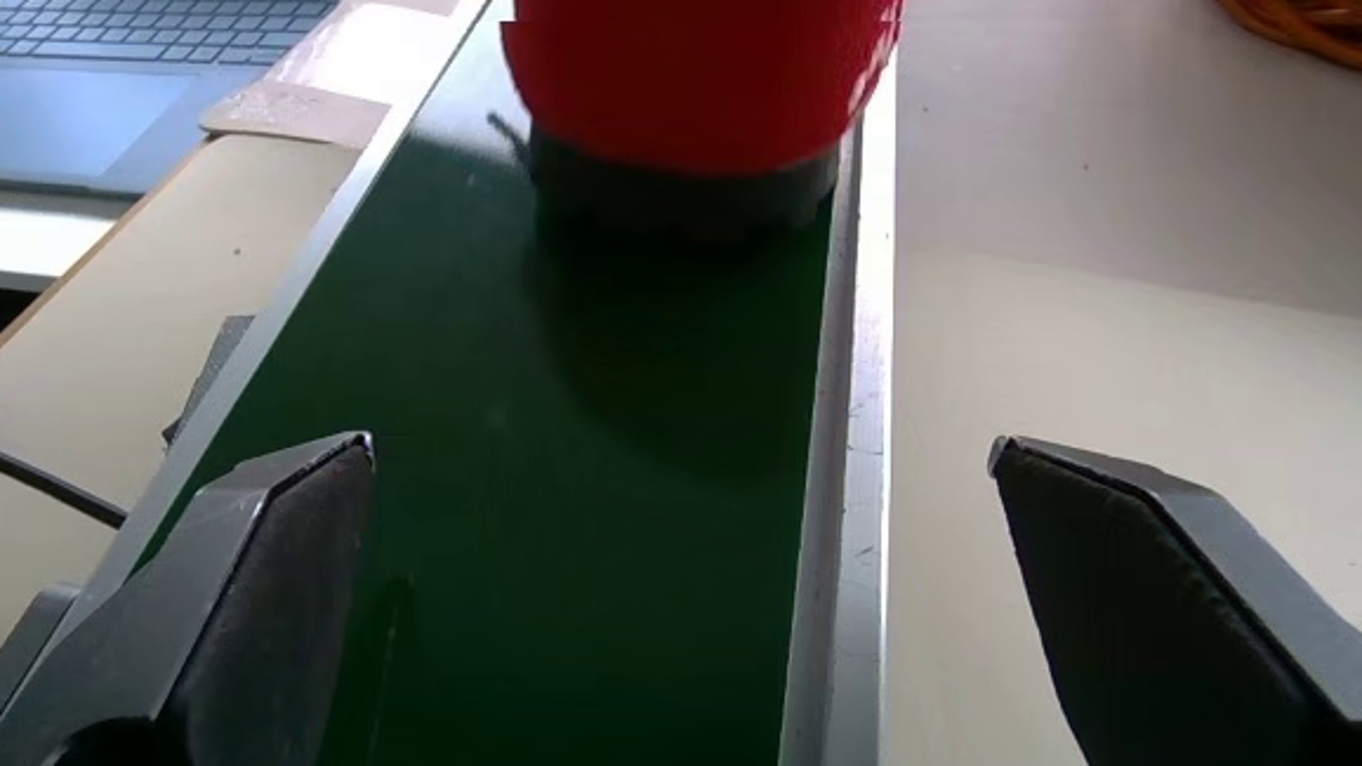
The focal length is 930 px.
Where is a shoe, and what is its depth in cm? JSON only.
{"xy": [708, 10], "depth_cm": 14.0}
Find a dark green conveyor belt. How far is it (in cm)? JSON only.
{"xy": [559, 562], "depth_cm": 12.2}
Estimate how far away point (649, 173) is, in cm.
16.2
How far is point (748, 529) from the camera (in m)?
0.123
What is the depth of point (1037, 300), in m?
0.241
